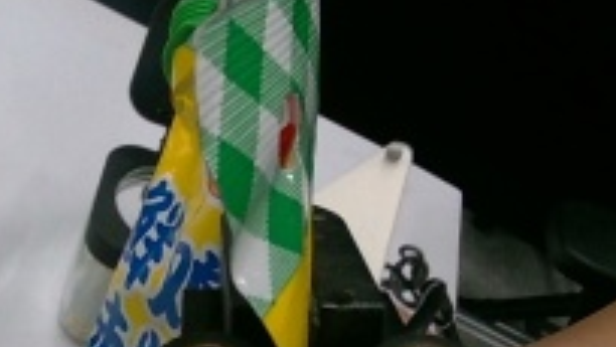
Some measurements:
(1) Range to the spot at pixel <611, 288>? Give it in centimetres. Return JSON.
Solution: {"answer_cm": 47.8}
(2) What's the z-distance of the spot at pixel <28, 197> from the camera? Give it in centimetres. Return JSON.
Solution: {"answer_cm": 37.6}
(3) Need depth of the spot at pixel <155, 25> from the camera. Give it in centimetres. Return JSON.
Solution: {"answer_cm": 30.7}
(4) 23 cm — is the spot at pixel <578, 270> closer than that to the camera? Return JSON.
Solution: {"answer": false}
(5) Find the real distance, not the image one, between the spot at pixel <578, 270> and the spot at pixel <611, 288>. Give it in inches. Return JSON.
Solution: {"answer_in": 1.0}
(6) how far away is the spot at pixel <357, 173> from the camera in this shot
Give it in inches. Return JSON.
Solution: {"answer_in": 8.8}
